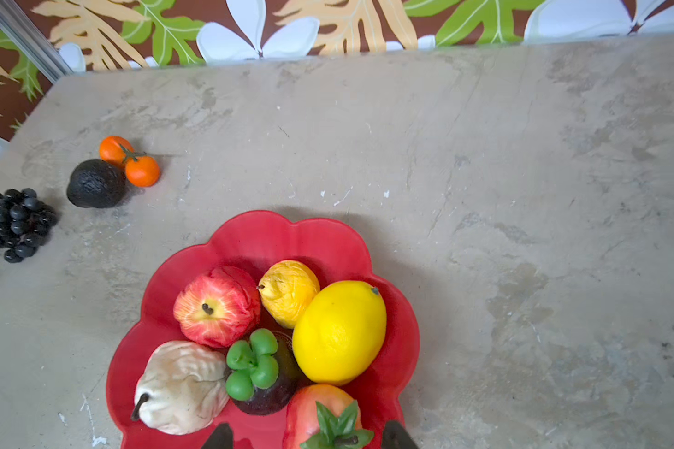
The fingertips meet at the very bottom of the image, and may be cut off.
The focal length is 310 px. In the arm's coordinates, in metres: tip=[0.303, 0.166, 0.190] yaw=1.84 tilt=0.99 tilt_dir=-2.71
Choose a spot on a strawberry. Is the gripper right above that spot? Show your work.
Strawberry: at (323, 436)
Spot straight below the gripper: (346, 445)
Error right in the picture ≈ -0.013 m
Error up in the picture ≈ 0.005 m
Picture right, in the arm's axes = (cos(yaw), sin(yaw)) = (cos(1.84), sin(1.84)) = (-0.266, 0.964)
Picture up, in the arm's axes = (-sin(yaw), cos(yaw)) = (-0.964, -0.266)
Move = error right × picture right + error up × picture up = -0.013 × (-0.266, 0.964) + 0.005 × (-0.964, -0.266) = (-0.001, -0.014) m
Target = tip + move = (0.303, 0.166) + (-0.001, -0.014) = (0.302, 0.152) m
Length of the move = √((-0.001)² + (-0.014)²) = 0.014 m
Lined up (within 0.02 m)? 0.014 < 0.02, so yes
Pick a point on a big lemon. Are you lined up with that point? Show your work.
Big lemon: at (337, 331)
Spot straight below the gripper: (346, 445)
Error right in the picture ≈ -0.002 m
Error up in the picture ≈ 0.066 m
Picture right, in the arm's axes = (cos(yaw), sin(yaw)) = (cos(1.84), sin(1.84)) = (-0.266, 0.964)
Picture up, in the arm's axes = (-sin(yaw), cos(yaw)) = (-0.964, -0.266)
Move = error right × picture right + error up × picture up = -0.002 × (-0.266, 0.964) + 0.066 × (-0.964, -0.266) = (-0.063, -0.019) m
Target = tip + move = (0.303, 0.166) + (-0.063, -0.019) = (0.240, 0.147) m
Length of the move = √((-0.063)² + (-0.019)²) = 0.066 m
Lined up (within 0.02 m)? 0.066 ≥ 0.02, so no
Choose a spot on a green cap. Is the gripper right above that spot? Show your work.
Green cap: at (261, 376)
Spot straight below the gripper: (346, 445)
Error right in the picture ≈ -0.059 m
Error up in the picture ≈ 0.041 m
Picture right, in the arm's axes = (cos(yaw), sin(yaw)) = (cos(1.84), sin(1.84)) = (-0.266, 0.964)
Picture up, in the arm's axes = (-sin(yaw), cos(yaw)) = (-0.964, -0.266)
Move = error right × picture right + error up × picture up = -0.059 × (-0.266, 0.964) + 0.041 × (-0.964, -0.266) = (-0.024, -0.068) m
Target = tip + move = (0.303, 0.166) + (-0.024, -0.068) = (0.279, 0.098) m
Length of the move = √((-0.024)² + (-0.068)²) = 0.072 m
Lined up (within 0.02 m)? 0.072 ≥ 0.02, so no
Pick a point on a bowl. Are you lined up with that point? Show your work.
Bowl: at (261, 238)
Spot straight below the gripper: (346, 445)
Error right in the picture ≈ -0.075 m
Error up in the picture ≈ 0.168 m
Picture right, in the arm's axes = (cos(yaw), sin(yaw)) = (cos(1.84), sin(1.84)) = (-0.266, 0.964)
Picture up, in the arm's axes = (-sin(yaw), cos(yaw)) = (-0.964, -0.266)
Move = error right × picture right + error up × picture up = -0.075 × (-0.266, 0.964) + 0.168 × (-0.964, -0.266) = (-0.142, -0.117) m
Target = tip + move = (0.303, 0.166) + (-0.142, -0.117) = (0.161, 0.049) m
Length of the move = √((-0.142)² + (-0.117)²) = 0.184 m
Lined up (within 0.02 m)? 0.184 ≥ 0.02, so no
